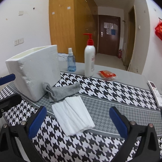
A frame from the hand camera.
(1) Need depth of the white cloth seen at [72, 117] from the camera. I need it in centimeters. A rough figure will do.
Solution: 18 cm
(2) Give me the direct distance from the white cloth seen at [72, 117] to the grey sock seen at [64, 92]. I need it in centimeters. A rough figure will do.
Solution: 10 cm
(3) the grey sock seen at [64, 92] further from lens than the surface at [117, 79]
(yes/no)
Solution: No
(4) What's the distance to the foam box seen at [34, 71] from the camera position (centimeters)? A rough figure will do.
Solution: 20 cm
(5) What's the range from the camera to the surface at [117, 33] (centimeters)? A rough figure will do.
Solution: 273 cm
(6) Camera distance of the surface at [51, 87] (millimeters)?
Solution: 291 mm
